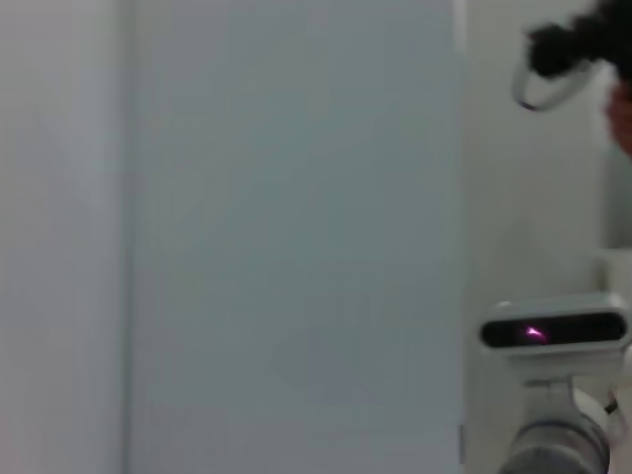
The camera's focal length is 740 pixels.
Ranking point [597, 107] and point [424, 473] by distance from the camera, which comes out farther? point [597, 107]
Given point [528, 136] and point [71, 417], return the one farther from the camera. point [528, 136]
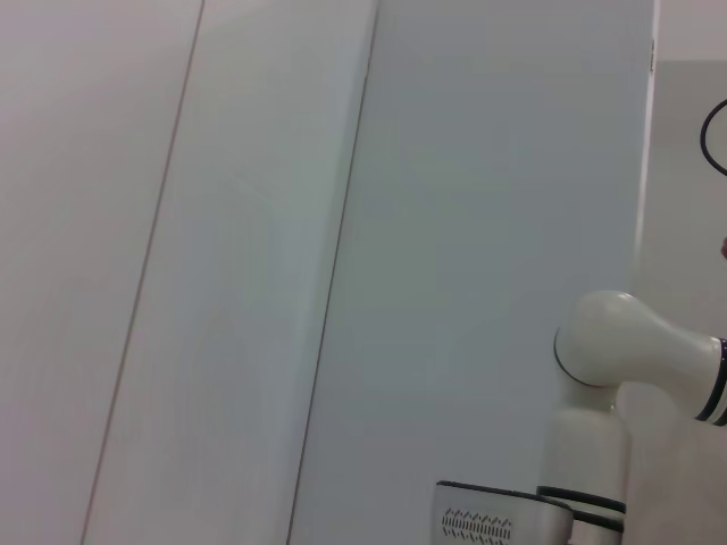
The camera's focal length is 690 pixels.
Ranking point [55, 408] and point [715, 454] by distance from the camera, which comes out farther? point [715, 454]
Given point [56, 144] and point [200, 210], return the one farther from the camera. point [200, 210]
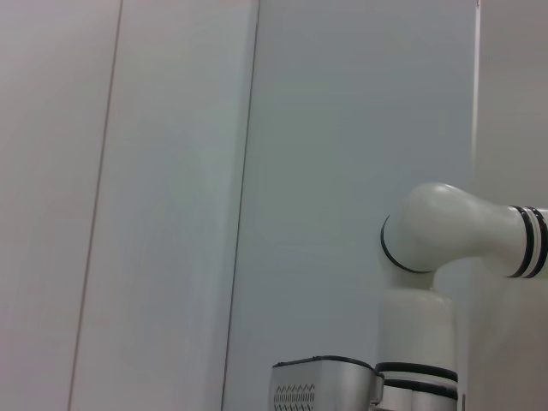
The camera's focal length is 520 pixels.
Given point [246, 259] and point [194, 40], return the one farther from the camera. point [246, 259]
